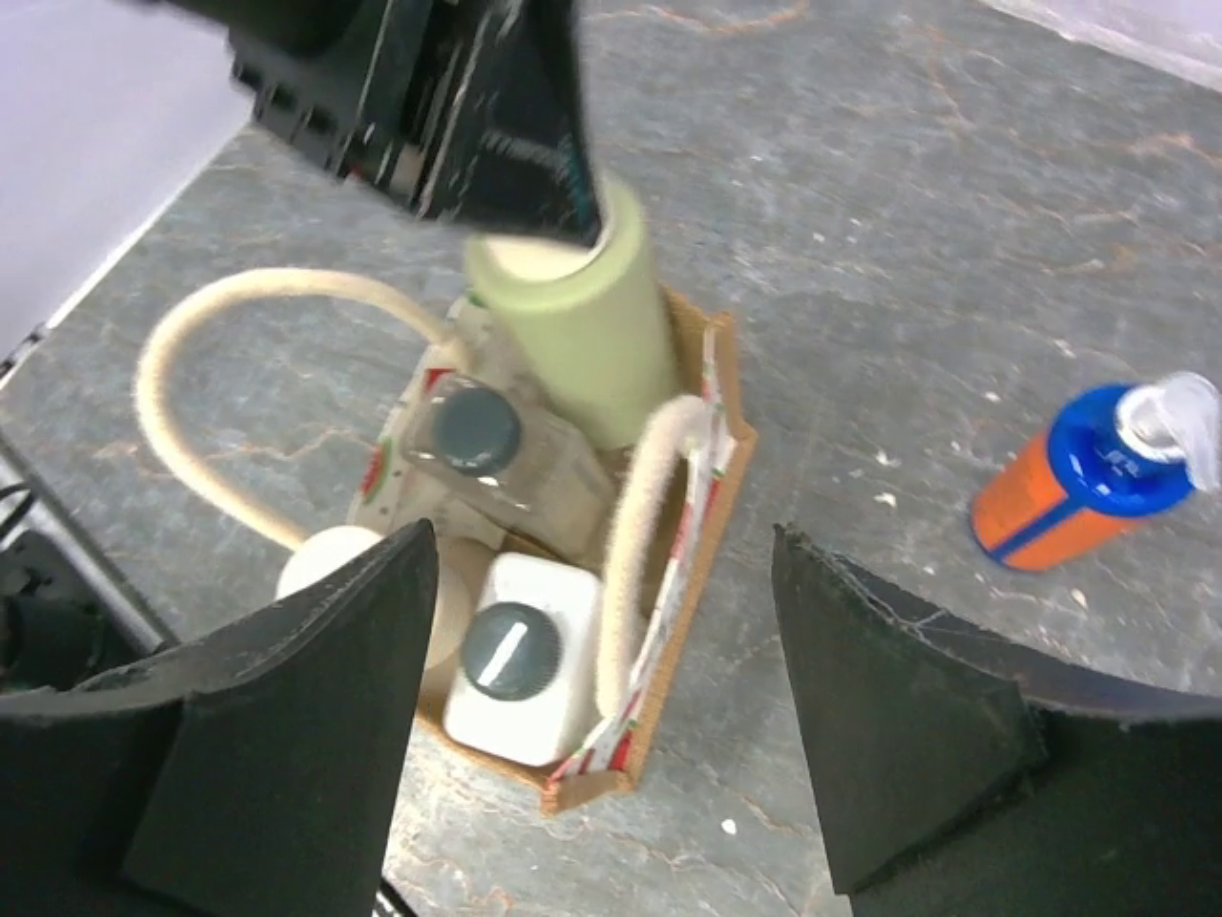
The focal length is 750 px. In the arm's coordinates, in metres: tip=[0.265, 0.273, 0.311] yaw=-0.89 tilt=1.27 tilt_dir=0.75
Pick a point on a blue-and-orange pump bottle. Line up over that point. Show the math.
Blue-and-orange pump bottle: pixel (1127, 453)
Where the gripper would land: (706, 677)
Gap right in the picture ≈ 0.169 m
Gap up in the picture ≈ 0.064 m
Picture right, in the arm's axes = (cos(yaw), sin(yaw)) = (cos(-0.89), sin(-0.89)) = (0.629, -0.777)
Picture up, in the arm's axes = (-sin(yaw), cos(yaw)) = (0.777, 0.629)
Move = gap right × picture right + gap up × picture up = 0.169 × (0.629, -0.777) + 0.064 × (0.777, 0.629) = (0.156, -0.091) m
Target = tip + move = (0.265, 0.273) + (0.156, -0.091) = (0.421, 0.182) m
Length of the move = √(0.156² + (-0.091)²) = 0.181 m
Already lined up (within 0.02 m)? 0.181 ≥ 0.02, so no
